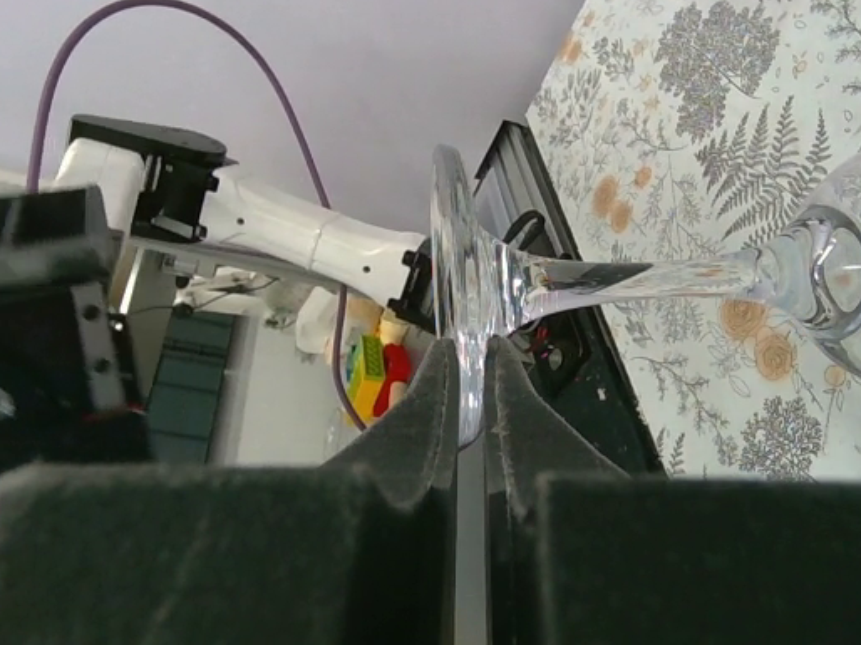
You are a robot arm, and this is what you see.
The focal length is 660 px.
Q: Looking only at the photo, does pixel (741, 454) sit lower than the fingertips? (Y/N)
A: Y.
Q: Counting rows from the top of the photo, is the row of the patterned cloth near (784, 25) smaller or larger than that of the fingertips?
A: The row number is smaller for the patterned cloth near (784, 25).
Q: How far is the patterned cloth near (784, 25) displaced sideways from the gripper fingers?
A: It comes to 8.1 in right.
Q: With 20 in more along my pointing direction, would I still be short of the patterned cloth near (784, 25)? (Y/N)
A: N
